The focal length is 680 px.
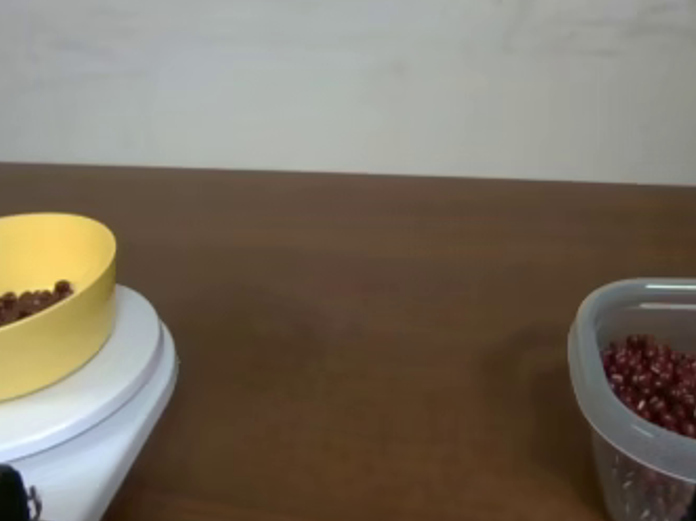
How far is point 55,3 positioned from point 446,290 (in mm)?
440

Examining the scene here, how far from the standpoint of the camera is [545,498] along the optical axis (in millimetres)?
305

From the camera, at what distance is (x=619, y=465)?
256 millimetres

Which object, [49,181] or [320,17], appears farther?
[49,181]

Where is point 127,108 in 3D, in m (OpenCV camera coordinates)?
(-0.208, -0.144, 0.648)

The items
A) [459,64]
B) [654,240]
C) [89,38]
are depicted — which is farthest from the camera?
[89,38]

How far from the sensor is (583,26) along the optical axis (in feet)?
1.770

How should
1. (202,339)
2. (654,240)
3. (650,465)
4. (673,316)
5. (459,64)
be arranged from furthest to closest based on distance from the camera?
(459,64)
(654,240)
(202,339)
(673,316)
(650,465)

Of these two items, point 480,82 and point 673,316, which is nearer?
point 673,316

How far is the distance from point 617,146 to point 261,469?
0.422 meters

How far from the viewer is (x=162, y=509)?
310 mm

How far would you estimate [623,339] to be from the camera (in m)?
0.318

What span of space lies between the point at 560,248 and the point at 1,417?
1.233 ft

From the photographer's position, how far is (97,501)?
0.290 meters

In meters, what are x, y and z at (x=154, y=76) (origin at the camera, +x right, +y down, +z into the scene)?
(-0.177, -0.169, 0.628)

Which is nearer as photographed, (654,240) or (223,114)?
(654,240)

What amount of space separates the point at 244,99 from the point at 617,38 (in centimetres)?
32.2

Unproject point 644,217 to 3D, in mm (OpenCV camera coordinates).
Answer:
(238, -34, 540)

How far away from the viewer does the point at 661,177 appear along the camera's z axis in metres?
0.587

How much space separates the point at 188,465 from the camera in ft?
1.092

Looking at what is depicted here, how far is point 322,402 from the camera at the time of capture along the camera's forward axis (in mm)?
368

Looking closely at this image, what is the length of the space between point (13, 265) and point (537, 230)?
36.3cm

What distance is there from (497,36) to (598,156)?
13.7 centimetres
